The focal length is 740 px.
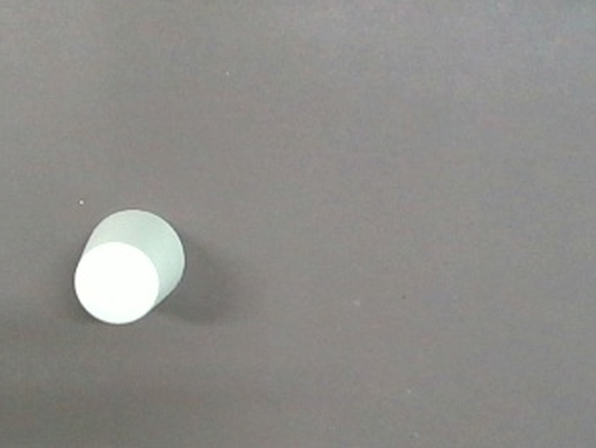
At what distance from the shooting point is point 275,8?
54.9cm

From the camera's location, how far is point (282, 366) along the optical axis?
0.593 m

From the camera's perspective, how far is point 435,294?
23.23 inches

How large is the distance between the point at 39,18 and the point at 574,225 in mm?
436

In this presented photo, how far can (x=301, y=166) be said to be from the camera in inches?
22.36

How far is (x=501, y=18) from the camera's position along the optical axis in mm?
560

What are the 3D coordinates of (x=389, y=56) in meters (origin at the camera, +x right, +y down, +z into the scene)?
(0.067, -0.124, 0.559)

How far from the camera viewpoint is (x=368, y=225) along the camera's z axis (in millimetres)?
578

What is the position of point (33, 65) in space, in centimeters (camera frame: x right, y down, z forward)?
(-19.9, -11.8, 54.4)

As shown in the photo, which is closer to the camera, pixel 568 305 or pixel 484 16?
pixel 484 16

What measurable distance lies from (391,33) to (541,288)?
0.758ft

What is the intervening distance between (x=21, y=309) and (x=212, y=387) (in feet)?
0.543

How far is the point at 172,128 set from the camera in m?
0.558

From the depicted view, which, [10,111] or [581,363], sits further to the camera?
[581,363]

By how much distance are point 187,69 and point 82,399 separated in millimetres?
277

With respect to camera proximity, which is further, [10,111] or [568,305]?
[568,305]

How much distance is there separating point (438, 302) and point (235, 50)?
9.86 inches

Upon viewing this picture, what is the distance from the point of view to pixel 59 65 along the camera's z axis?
54.5cm

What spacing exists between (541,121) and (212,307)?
289 millimetres

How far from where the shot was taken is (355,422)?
0.604m

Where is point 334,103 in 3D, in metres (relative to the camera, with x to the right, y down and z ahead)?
(0.026, -0.090, 0.562)
